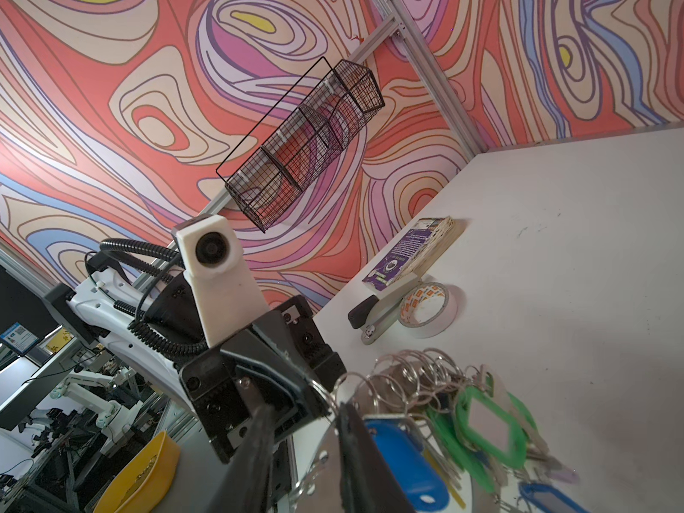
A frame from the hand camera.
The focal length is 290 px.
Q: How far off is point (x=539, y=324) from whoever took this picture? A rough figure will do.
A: 15 inches
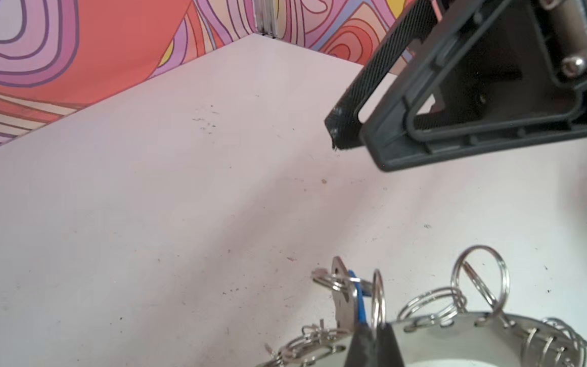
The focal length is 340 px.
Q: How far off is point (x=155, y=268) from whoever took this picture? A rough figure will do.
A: 14 inches
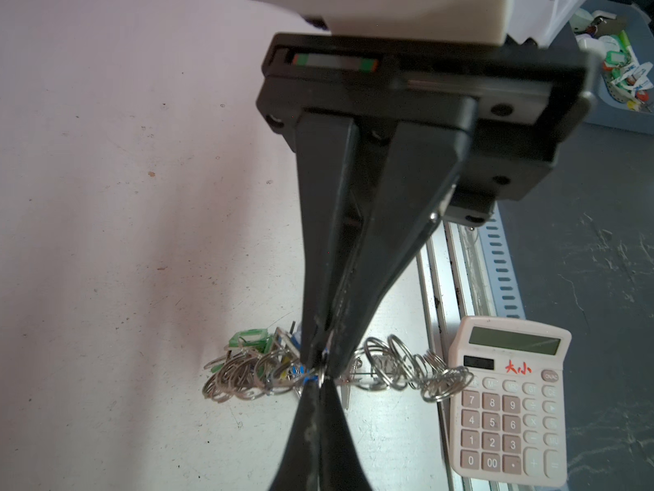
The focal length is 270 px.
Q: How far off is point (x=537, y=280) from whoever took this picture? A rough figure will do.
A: 14 inches
